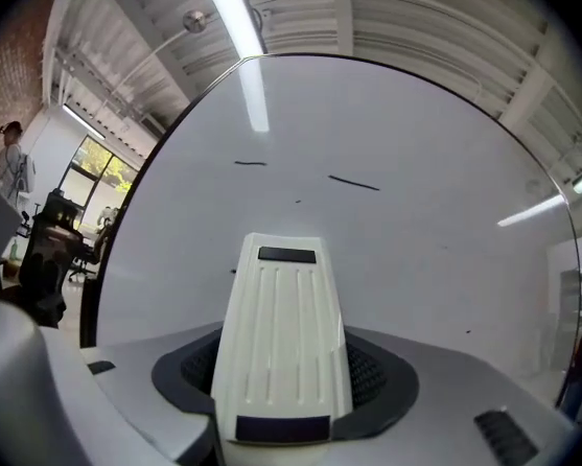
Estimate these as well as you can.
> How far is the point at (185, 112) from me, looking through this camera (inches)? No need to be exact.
8 in.
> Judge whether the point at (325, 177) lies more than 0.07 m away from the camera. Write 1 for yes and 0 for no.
1
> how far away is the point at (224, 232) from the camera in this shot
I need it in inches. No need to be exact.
5 in.
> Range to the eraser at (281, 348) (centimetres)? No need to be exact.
6 cm.
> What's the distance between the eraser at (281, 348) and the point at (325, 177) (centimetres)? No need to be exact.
12 cm.
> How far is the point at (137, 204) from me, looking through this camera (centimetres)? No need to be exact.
15 cm.
